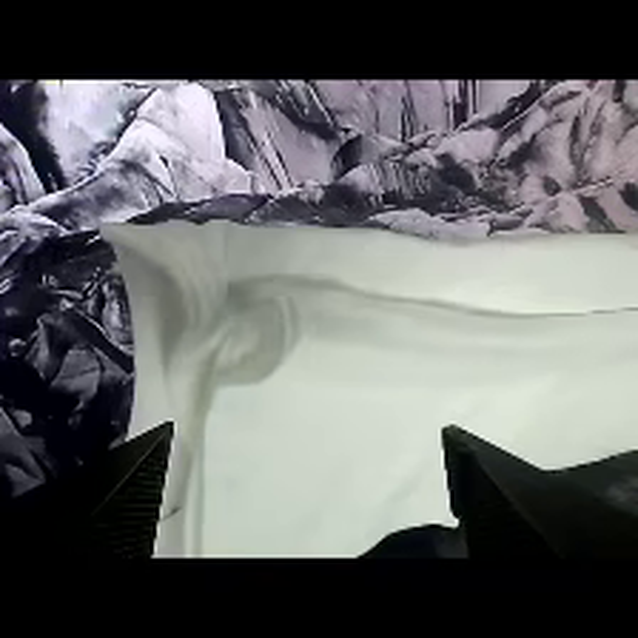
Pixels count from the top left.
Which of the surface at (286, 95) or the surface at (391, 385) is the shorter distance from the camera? the surface at (286, 95)
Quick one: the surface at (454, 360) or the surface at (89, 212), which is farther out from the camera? the surface at (454, 360)
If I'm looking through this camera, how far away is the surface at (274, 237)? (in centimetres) approx. 30.0 centimetres
